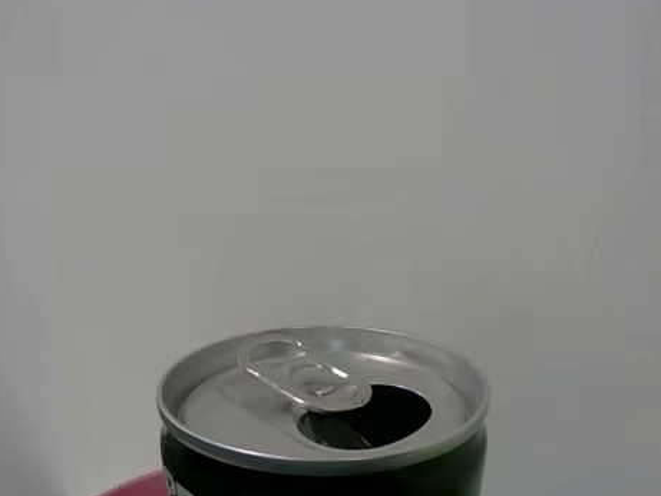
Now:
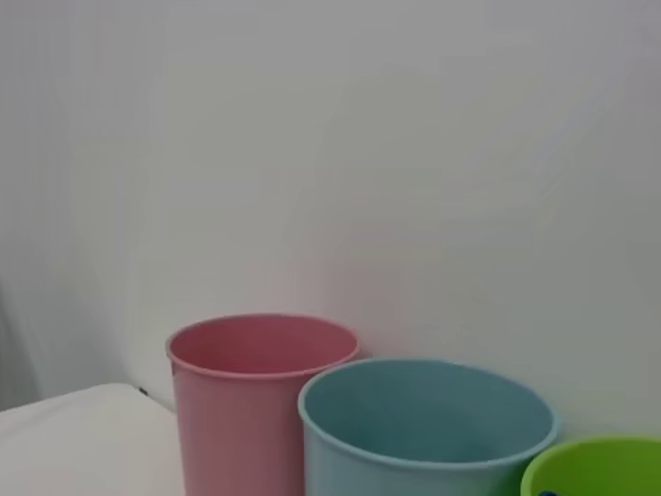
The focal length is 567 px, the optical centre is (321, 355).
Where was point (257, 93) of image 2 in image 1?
[117, 170]
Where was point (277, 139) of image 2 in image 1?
[153, 227]
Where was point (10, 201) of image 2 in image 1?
out of view
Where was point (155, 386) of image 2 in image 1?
out of view
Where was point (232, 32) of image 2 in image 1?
[72, 96]
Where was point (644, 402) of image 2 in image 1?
out of view
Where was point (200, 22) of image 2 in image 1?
[36, 91]
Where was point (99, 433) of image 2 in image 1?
out of view
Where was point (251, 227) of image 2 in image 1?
[153, 340]
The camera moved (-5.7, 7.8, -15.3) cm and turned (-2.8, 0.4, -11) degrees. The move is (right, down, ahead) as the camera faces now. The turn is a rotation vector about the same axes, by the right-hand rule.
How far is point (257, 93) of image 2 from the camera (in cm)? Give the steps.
Same point in image 1: (117, 170)
Lens distortion: small
Without the rotation = (117, 170) rotated by (2.8, -0.4, 11) degrees = (151, 102)
Shift in x = 151 - 257 = -106 px
Pixels from centre = 151 - 321 = -170 px
Depth = (focal length * move right - pixels from centre * move ahead) / shift = (567 * (-5.7) - (-170) * (-15.3)) / (-106) = (-3231.9 - 2601) / (-106) = -5832.9 / (-106) = 55.0 cm
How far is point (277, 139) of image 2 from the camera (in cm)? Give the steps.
Same point in image 1: (153, 227)
Lens distortion: small
Without the rotation = (153, 227) rotated by (2.8, -0.4, 11) degrees = (177, 167)
Shift in x = 177 - 277 = -100 px
Pixels from centre = 177 - 321 = -144 px
Depth = (focal length * move right - pixels from centre * move ahead) / shift = (567 * (-5.7) - (-144) * (-15.3)) / (-100) = (-3231.9 - 2203.2) / (-100) = -5435.1 / (-100) = 54.4 cm
